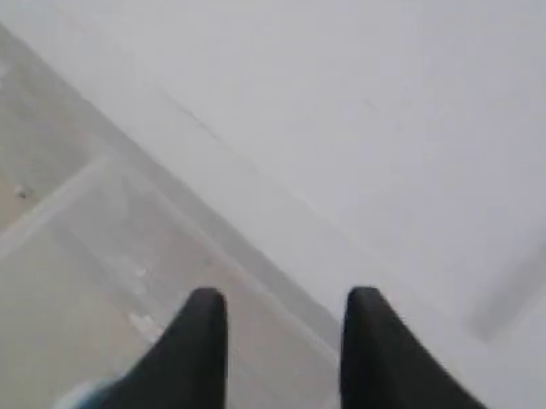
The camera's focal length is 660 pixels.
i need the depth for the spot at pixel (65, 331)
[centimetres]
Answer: 43.0
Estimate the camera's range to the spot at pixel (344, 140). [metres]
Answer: 0.204
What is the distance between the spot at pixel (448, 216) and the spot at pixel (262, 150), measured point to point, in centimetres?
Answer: 5.9
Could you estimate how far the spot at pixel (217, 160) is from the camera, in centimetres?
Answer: 20.0
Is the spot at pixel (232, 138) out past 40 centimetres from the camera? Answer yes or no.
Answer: No
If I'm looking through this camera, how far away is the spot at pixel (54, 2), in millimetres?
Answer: 249
